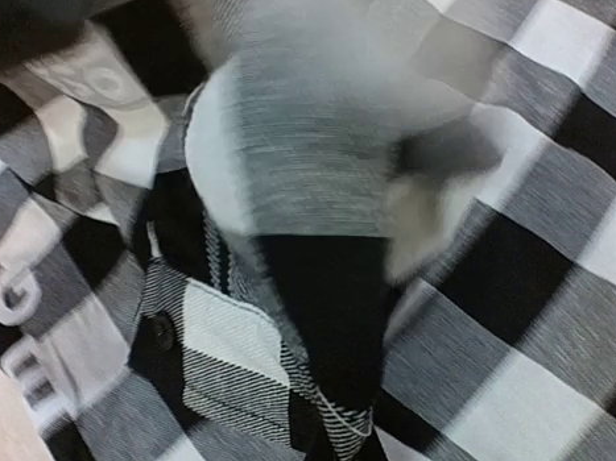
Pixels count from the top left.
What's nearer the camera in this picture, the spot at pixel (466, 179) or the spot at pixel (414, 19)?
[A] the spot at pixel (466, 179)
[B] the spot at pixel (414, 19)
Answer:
A
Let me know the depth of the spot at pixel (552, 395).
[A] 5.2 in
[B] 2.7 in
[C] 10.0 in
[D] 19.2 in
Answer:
A
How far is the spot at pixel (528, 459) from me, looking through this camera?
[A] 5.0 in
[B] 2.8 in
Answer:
A
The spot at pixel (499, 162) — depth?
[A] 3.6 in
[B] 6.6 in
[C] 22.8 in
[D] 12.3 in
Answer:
B
